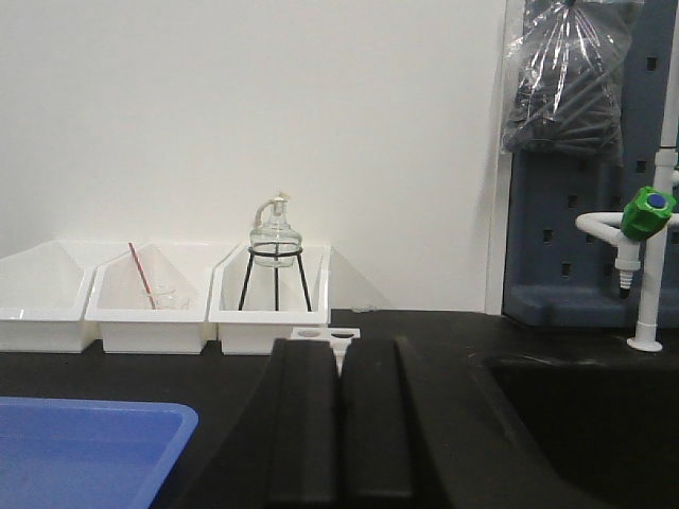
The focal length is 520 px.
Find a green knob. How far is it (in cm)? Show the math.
Pixel: (647, 214)
Edge pixels: (629, 237), (661, 193)
Size in the image = √((661 - 629)² + (237 - 193)²) = 54 px
True size ≈ 5.5 cm
Depth = focal length × true size / size in the image = 520 × 5.5 / 54 = 53.0 cm
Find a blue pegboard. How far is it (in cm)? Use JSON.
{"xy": [562, 283], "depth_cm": 88.5}
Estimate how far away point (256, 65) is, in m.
0.85
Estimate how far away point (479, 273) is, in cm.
91.2
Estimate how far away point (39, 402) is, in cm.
51.5
